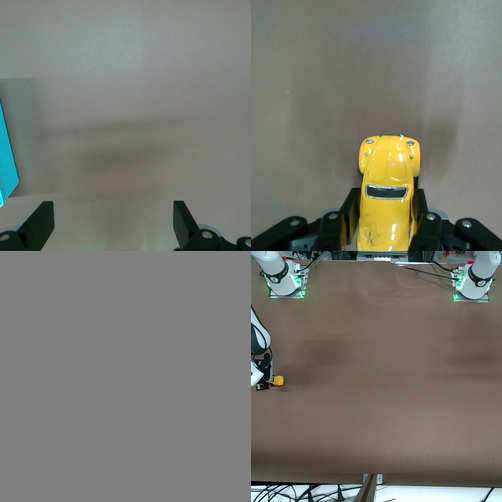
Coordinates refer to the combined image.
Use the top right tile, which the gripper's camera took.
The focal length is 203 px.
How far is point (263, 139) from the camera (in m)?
0.172
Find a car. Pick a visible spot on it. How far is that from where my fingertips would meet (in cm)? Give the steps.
Where the fingertips would meet: pixel (388, 199), depth ≈ 16.4 cm
Car: pixel (387, 194), depth ≈ 13.5 cm
Forward = object depth - fingertip depth = 13.5 - 16.4 = -2.9 cm
Right of the fingertips ≈ 0.1 cm
Down from the fingertips ≈ -1.4 cm
Total distance = sqrt(forward^2 + right^2 + down^2) = sqrt((-2.9)^2 + 0.1^2 + (-1.4)^2) = 3.2 cm
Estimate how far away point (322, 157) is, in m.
0.172
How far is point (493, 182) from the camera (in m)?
0.170
